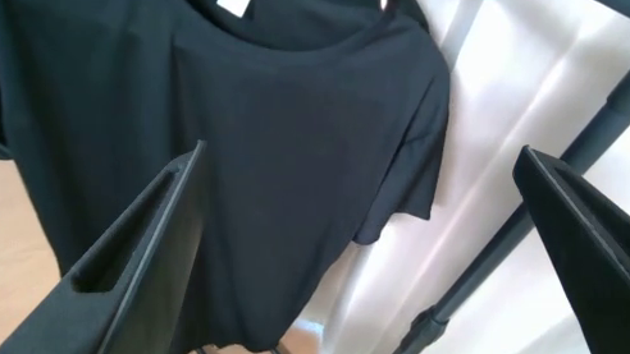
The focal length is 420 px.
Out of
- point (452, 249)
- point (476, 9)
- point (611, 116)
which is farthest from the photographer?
point (452, 249)

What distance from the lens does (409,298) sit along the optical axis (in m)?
0.86

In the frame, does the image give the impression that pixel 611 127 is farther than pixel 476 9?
No

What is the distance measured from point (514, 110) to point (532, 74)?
0.05 m

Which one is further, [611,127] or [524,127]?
[524,127]

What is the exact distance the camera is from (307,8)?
0.46 meters

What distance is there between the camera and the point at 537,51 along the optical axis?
450mm

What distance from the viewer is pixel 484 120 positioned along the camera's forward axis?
525mm

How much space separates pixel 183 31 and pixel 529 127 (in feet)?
1.41

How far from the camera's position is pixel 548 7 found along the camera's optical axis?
41.3 cm

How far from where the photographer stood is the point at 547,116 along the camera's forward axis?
0.49m

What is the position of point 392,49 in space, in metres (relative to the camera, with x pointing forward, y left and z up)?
(0.470, -0.090, 0.147)

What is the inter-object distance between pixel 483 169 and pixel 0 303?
120.5cm

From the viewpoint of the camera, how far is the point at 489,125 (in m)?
0.53

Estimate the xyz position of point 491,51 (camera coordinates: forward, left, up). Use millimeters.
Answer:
(458, -200, 142)

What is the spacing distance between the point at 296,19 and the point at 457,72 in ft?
0.65

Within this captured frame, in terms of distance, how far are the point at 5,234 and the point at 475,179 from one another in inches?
50.20

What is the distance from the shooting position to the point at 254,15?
467mm

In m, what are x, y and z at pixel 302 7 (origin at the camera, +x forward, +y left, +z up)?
(0.461, 0.013, 0.190)

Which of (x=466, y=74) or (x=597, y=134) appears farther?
(x=466, y=74)

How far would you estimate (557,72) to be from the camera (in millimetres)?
461

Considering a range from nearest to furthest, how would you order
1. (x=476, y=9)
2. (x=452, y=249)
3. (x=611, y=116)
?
(x=611, y=116)
(x=476, y=9)
(x=452, y=249)

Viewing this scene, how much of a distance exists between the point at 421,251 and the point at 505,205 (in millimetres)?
213
